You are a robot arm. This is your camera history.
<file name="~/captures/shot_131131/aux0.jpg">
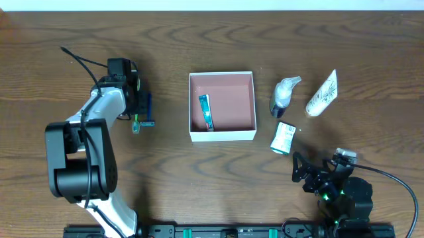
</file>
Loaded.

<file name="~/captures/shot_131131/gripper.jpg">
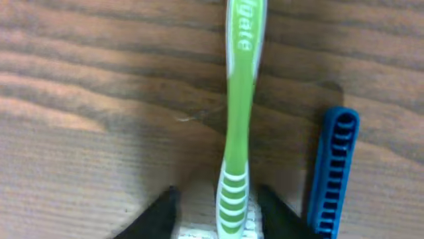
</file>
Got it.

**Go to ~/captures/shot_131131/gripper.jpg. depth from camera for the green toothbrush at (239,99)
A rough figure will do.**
3 in.

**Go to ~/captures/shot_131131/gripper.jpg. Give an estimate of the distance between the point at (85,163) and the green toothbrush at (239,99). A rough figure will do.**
That's roughly 3 in.

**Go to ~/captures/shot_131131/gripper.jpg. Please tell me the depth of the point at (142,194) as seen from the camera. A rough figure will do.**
Depth: 4 in.

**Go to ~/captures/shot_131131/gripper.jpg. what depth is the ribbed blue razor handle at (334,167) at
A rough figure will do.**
3 in.

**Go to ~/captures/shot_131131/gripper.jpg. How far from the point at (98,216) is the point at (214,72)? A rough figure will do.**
About 3 in, straight-line.

